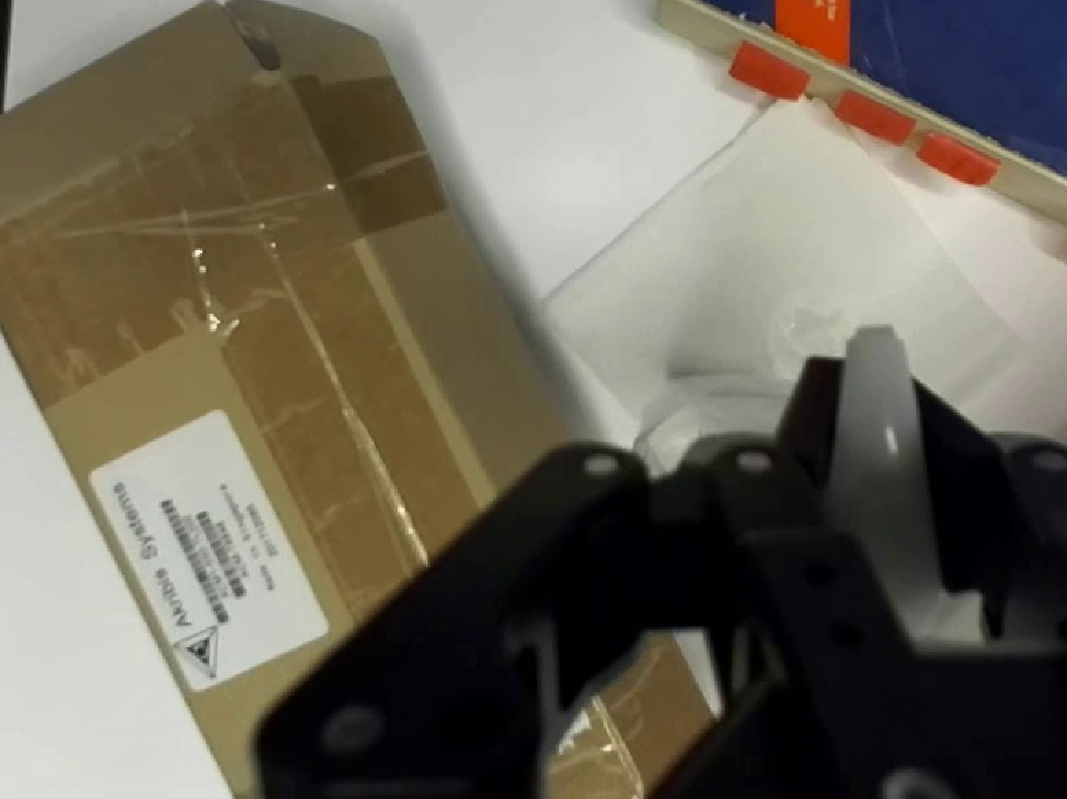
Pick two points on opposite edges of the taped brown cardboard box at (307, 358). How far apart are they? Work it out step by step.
True size: about 13.9 cm
Endpoints: (74, 474), (485, 270)
Size in pixels = sqrt((485 - 74)^2 + (474 - 270)^2) = 459 px
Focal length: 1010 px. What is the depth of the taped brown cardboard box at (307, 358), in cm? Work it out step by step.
Distance from the camera = focal length * true size / size in pixels = 1010 * 13.9 / 459 = 30.6 cm
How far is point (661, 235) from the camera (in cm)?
36.1
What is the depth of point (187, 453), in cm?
30.4
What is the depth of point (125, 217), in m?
0.301
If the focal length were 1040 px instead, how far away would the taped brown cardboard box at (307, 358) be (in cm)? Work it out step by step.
Distance from the camera = focal length * true size / size in pixels = 1040 * 13.9 / 459 = 31.5 cm
